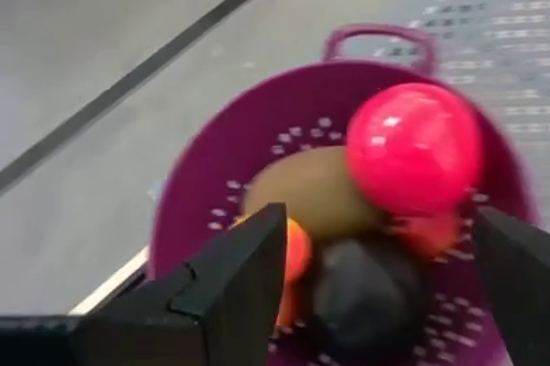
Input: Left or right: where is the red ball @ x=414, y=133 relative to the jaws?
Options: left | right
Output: right
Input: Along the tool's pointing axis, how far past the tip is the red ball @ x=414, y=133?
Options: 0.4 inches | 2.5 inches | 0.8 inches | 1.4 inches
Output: 2.5 inches
